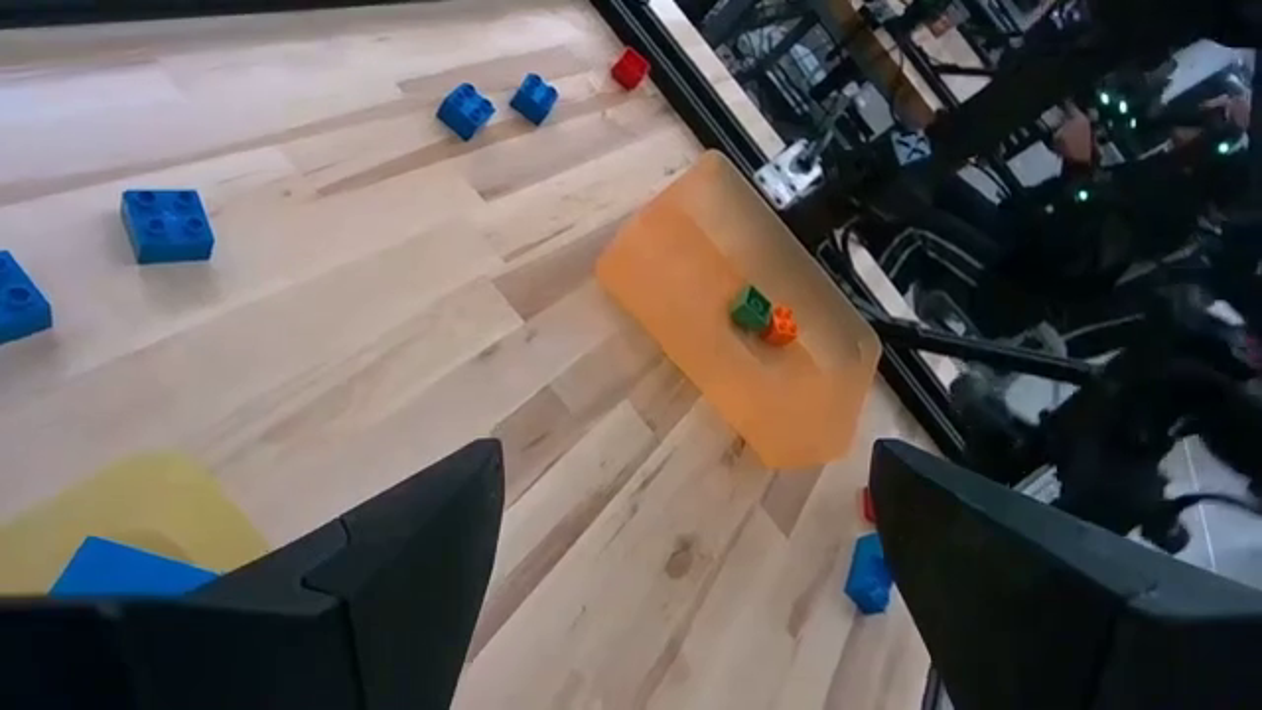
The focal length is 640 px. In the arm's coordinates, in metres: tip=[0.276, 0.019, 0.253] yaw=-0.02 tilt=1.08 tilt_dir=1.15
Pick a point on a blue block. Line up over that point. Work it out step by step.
Blue block: at (164, 213)
Where the gripper would land: (310, 671)
Error right in the picture ≈ -0.131 m
Error up in the picture ≈ 0.195 m
Picture right, in the arm's axes = (cos(yaw), sin(yaw)) = (cos(-0.02), sin(-0.02)) = (1.000, -0.020)
Picture up, in the arm's axes = (-sin(yaw), cos(yaw)) = (0.020, 1.000)
Move = error right * picture right + error up * picture up = -0.131 * (1.000, -0.020) + 0.195 * (0.020, 1.000) = (-0.127, 0.198) m
Goal = tip + move = (0.276, 0.019) + (-0.127, 0.198) = (0.149, 0.217) m
Length of the move = sqrt((-0.127)^2 + 0.198^2) = 0.235 m
Already lined up (within 0.02 m)? 0.235 >= 0.02, so no
